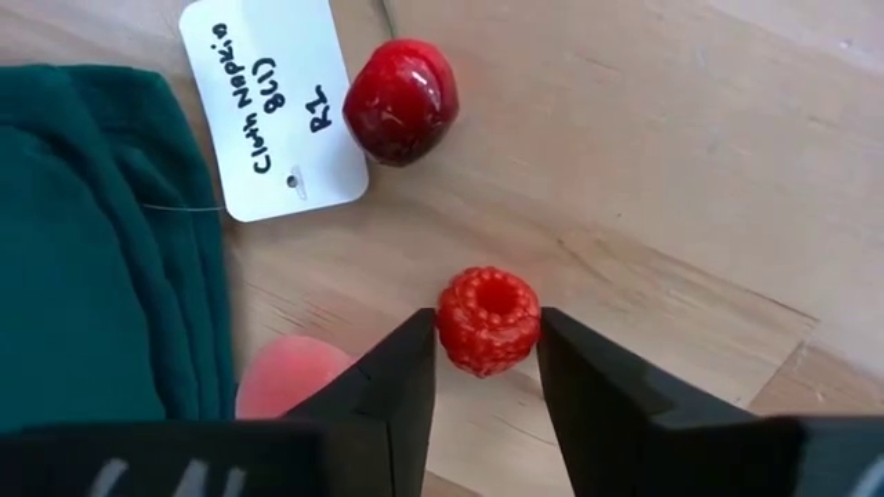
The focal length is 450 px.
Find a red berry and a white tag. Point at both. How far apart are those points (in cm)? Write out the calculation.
Red berry: pixel (489, 305), depth ~ 9.8 cm
White tag: pixel (293, 167), depth ~ 10.6 cm
Gap in the image plane ~ 5.5 cm
Depth gap = 10.6 - 9.8 = 0.8 cm
Total distance = sqrt(gap in the image plane**2 + depth gap**2) = sqrt(5.5**2 + 0.8**2) = 5.6 cm
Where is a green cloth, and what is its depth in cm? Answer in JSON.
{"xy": [115, 308], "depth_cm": 12.0}
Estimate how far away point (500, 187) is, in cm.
10.2
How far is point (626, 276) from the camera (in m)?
0.104
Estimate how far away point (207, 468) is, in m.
0.036
